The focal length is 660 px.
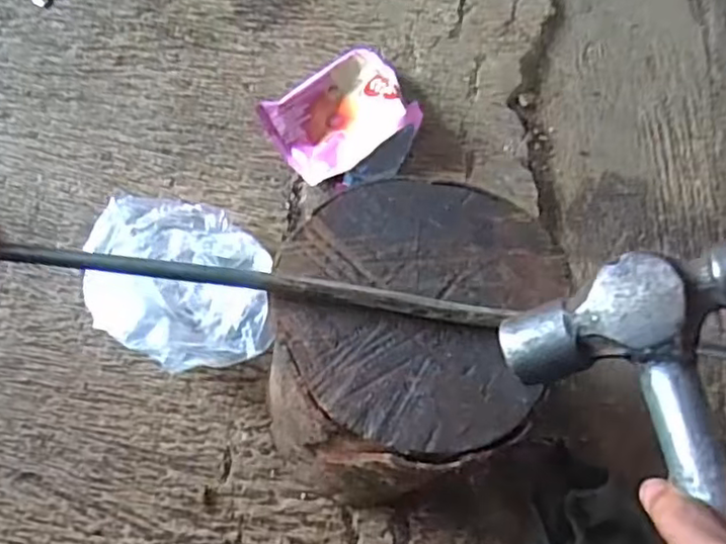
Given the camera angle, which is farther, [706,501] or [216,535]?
[216,535]

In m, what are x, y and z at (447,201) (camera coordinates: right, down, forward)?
(0.058, -0.048, 0.460)

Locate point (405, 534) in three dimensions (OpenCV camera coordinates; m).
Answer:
(0.035, 0.219, 0.555)

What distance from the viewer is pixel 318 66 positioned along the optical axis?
2.453 ft

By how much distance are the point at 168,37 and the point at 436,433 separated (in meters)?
0.58

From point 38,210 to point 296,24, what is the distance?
1.160 feet

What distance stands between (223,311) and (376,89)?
30.0cm

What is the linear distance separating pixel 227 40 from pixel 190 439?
17.64 inches

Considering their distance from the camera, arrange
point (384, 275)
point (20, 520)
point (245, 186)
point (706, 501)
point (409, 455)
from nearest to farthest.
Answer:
point (706, 501) < point (409, 455) < point (384, 275) < point (20, 520) < point (245, 186)

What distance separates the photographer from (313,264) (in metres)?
0.43

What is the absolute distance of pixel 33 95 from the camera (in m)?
0.70

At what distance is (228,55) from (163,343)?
36.1 cm

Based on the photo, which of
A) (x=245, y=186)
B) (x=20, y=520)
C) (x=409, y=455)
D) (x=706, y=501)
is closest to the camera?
(x=706, y=501)

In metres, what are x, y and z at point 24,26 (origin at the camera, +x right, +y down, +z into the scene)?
(-0.387, -0.281, 0.741)

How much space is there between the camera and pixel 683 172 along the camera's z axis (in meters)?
0.74

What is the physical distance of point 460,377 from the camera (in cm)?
40.3

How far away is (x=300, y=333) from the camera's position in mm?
408

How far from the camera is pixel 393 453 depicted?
0.39 meters

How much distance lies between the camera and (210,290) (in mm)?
598

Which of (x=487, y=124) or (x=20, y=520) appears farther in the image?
(x=487, y=124)

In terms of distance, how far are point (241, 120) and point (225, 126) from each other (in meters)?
0.02

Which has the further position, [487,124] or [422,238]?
[487,124]

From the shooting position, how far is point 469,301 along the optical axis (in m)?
0.43
